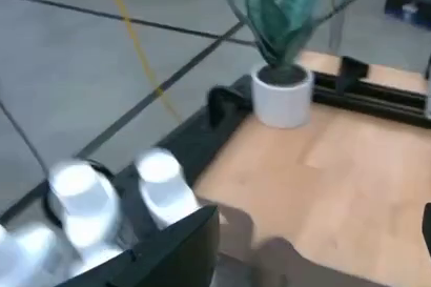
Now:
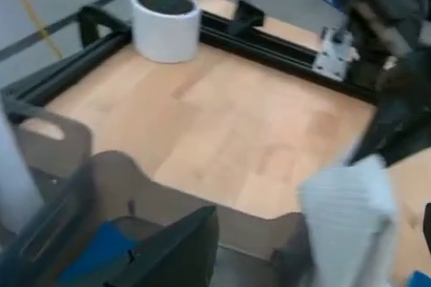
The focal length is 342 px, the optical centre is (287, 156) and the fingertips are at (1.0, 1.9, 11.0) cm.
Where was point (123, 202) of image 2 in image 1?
[278, 277]
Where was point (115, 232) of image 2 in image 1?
out of view
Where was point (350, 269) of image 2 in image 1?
out of view
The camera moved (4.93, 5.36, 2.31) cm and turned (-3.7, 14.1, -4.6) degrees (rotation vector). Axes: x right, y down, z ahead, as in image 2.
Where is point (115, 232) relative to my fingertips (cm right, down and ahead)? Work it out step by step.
Match in image 1: out of view, so can't triangulate
Estimated depth ≈ 29.4 cm
Right of the camera ≈ -15.0 cm
Down from the camera ≈ 6.6 cm
From the fingertips = (right, down, depth) - fingertips = (-15.0, 6.6, 29.4) - (1.0, 1.9, 11.0) = (-16.0, 4.7, 18.4) cm
Between the fingers? no
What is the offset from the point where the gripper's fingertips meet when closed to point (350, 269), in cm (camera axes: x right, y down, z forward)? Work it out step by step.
Match in image 1: out of view, so can't triangulate
Estimated depth ≈ 21.8 cm
Right of the camera = (x - centre x) × depth / focal length = (350 - 287) × 21.8 / 342 = 4.0 cm
Down from the camera = (y - centre y) × depth / focal length = (269 - 156) × 21.8 / 342 = 7.2 cm
From the fingertips = (right, down, depth) - fingertips = (4.0, 7.2, 21.8) - (1.0, 1.9, 11.0) = (3.0, 5.3, 10.8) cm
Between the fingers? no
